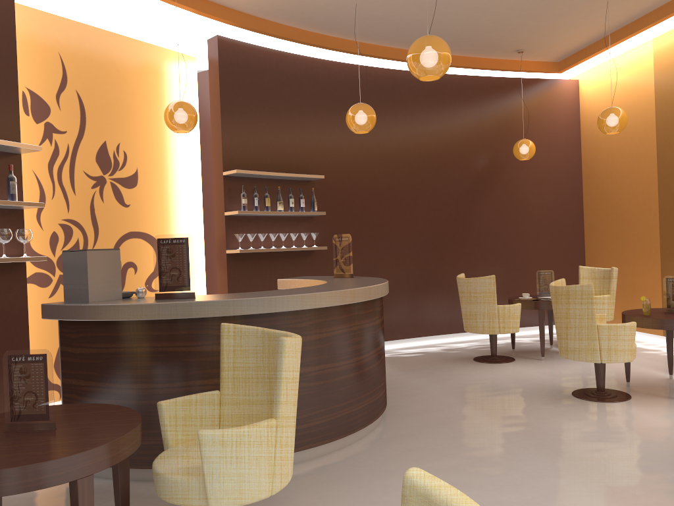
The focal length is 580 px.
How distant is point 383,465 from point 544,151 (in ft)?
21.2

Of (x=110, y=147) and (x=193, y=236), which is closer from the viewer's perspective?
(x=110, y=147)

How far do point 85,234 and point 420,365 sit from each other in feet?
12.8

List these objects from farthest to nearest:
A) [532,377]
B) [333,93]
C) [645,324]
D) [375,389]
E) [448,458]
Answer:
[333,93]
[532,377]
[645,324]
[375,389]
[448,458]

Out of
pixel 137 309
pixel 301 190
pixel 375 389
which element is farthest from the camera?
pixel 301 190

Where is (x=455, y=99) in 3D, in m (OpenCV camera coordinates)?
(1.70, -2.19, 8.36)

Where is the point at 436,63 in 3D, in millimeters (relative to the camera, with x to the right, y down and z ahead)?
(650, -1234, 3807)

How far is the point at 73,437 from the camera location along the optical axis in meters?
2.30

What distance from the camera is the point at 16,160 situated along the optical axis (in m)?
4.67

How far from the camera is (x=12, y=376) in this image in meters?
2.42

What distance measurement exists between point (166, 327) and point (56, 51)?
3749 mm

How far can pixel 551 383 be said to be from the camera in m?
5.64

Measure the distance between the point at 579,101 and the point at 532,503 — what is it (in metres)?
7.35

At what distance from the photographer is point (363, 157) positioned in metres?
7.75

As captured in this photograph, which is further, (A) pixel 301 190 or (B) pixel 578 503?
(A) pixel 301 190

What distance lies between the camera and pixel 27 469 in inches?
79.1

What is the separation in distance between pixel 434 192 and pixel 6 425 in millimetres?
6614

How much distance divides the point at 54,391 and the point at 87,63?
333 cm

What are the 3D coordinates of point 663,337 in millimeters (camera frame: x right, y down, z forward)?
(4234, 1098, 7578)

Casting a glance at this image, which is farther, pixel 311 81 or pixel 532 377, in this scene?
pixel 311 81

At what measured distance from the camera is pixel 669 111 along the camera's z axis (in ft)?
23.6

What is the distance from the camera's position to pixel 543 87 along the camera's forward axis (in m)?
8.75

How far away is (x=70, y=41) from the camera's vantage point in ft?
19.3
